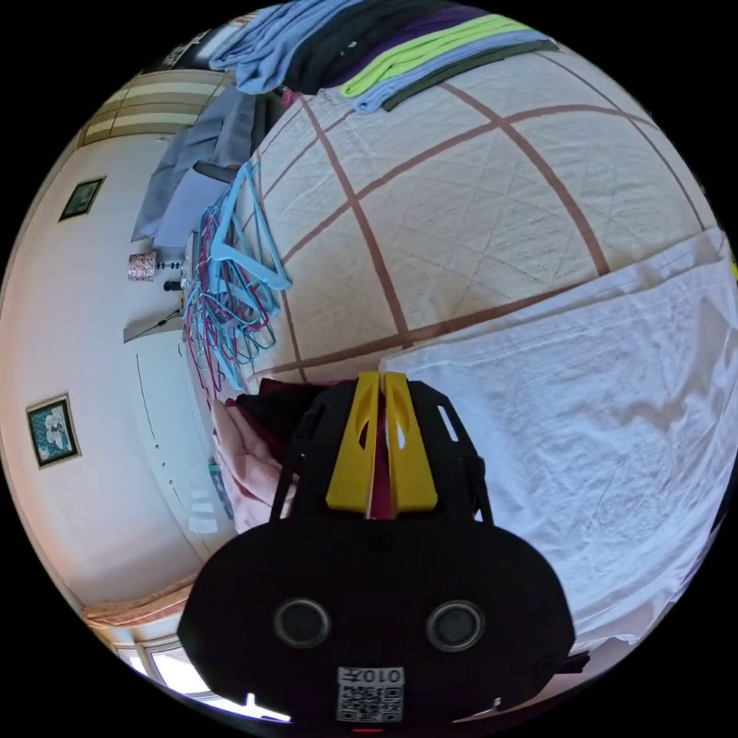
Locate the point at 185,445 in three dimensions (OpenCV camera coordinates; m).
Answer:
(-1.486, 0.552, 1.292)

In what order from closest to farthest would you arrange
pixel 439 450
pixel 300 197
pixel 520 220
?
1. pixel 439 450
2. pixel 520 220
3. pixel 300 197

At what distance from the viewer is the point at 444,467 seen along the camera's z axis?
0.230 ft

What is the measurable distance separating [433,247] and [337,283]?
135 millimetres

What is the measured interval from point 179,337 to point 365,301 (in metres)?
1.887

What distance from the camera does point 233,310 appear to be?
41.0 cm

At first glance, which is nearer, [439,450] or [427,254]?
[439,450]

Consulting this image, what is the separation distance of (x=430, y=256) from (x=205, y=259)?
58.9cm

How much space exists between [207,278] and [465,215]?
0.592 m

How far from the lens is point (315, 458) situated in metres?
0.074

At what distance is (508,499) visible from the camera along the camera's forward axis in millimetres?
179

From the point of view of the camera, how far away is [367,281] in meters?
0.238

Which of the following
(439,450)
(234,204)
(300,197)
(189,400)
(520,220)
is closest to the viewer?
(439,450)

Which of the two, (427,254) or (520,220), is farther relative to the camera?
(427,254)

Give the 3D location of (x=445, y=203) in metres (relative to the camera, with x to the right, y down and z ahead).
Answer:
(0.072, -0.167, 0.162)

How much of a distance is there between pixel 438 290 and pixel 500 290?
0.193ft

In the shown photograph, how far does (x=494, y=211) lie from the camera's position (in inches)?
5.41

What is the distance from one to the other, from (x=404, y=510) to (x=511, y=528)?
0.759 ft

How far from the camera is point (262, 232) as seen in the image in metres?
0.354

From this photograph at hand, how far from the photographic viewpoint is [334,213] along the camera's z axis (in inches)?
9.60

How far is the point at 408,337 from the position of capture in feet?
0.732

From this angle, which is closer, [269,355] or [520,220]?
[520,220]

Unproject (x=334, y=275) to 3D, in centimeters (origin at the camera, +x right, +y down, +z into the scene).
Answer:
(-4.8, -13.4, 26.6)
